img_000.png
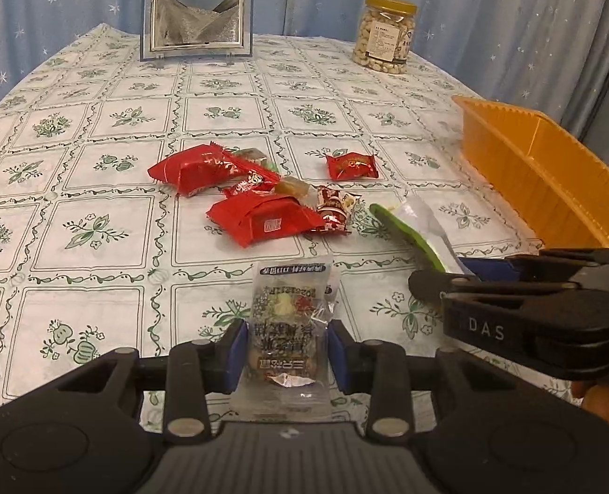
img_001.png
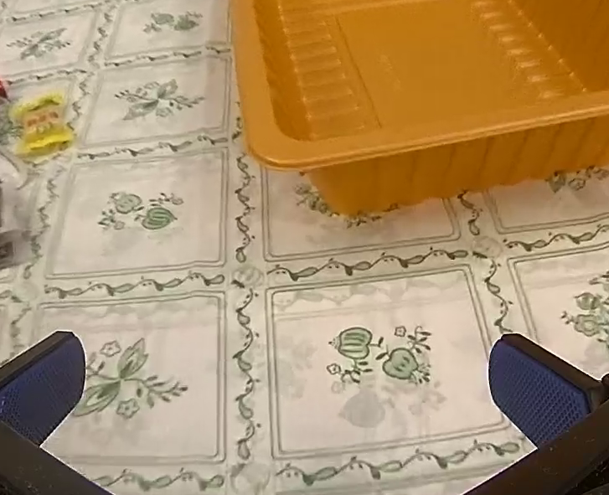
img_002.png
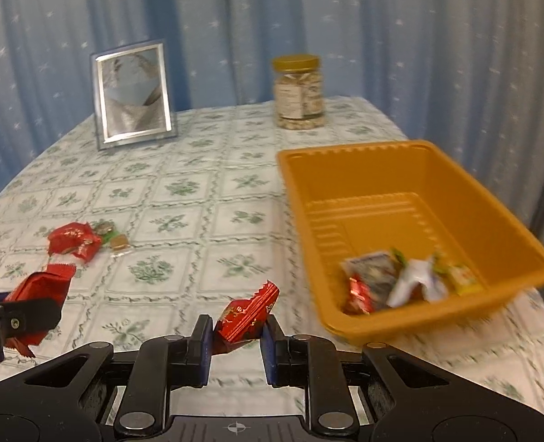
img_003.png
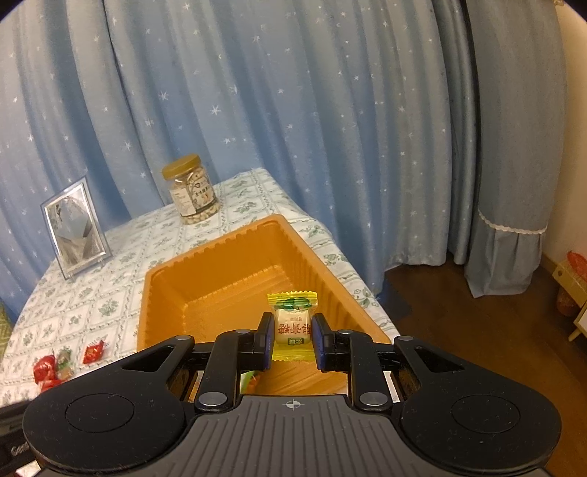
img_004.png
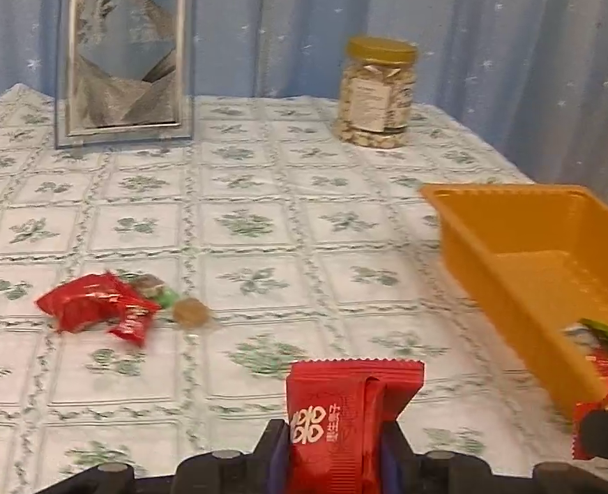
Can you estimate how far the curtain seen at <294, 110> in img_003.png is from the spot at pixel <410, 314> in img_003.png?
The segment joining the spot at pixel <410, 314> in img_003.png and the curtain seen at <294, 110> in img_003.png has a length of 98 centimetres.
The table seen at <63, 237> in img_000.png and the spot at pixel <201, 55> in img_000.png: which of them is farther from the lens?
Between the table seen at <63, 237> in img_000.png and the spot at pixel <201, 55> in img_000.png, the object deeper in the scene is the spot at pixel <201, 55> in img_000.png.
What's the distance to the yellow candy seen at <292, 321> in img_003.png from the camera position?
The z-distance from the camera to the yellow candy seen at <292, 321> in img_003.png is 14 centimetres.
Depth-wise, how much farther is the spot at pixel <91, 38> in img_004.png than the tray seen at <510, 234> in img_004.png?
Along the optical axis, the spot at pixel <91, 38> in img_004.png is offset behind the tray seen at <510, 234> in img_004.png by 9 centimetres.
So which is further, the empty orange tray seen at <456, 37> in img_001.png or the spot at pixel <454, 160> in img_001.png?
Out of the empty orange tray seen at <456, 37> in img_001.png and the spot at pixel <454, 160> in img_001.png, the one further from the camera is the empty orange tray seen at <456, 37> in img_001.png.
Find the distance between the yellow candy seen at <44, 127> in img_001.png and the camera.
The yellow candy seen at <44, 127> in img_001.png sits 33 centimetres from the camera.
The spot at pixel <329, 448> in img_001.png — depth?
The z-distance from the camera to the spot at pixel <329, 448> in img_001.png is 22 centimetres.
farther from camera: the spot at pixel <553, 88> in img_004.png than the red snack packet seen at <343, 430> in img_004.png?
Yes.
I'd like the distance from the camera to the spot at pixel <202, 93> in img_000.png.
Seen from the camera, the spot at pixel <202, 93> in img_000.png lies at a depth of 38 centimetres.
